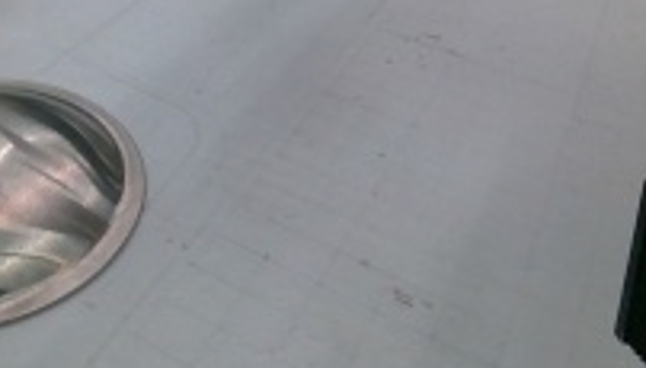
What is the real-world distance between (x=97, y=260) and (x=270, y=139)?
0.359ft

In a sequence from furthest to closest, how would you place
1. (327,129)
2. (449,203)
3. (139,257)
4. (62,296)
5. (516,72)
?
(516,72), (327,129), (449,203), (139,257), (62,296)

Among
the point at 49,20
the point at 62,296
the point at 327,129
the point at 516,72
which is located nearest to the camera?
the point at 62,296

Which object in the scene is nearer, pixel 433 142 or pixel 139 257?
pixel 139 257

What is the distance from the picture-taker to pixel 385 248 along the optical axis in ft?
0.987

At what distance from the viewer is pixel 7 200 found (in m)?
0.275

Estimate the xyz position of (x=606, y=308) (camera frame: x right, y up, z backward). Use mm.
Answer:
(113, -50, -299)

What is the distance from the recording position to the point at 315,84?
37.6cm

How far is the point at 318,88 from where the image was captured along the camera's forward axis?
37.5 cm

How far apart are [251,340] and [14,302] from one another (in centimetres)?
8.9

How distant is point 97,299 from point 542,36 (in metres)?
0.325

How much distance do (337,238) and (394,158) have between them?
0.063 m

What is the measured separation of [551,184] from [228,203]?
157mm

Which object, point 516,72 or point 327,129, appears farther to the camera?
point 516,72

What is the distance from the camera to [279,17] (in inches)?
16.56

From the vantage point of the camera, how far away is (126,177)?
298 mm

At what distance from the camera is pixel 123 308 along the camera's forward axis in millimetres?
254

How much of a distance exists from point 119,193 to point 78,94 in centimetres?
7.2

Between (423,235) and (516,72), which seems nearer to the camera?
(423,235)

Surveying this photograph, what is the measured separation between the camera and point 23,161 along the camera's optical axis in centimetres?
29.2

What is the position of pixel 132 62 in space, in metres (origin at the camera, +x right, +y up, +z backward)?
(-0.103, 0.066, -0.364)

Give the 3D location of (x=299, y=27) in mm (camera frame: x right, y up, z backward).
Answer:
(-15, 94, -416)

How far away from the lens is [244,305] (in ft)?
0.875
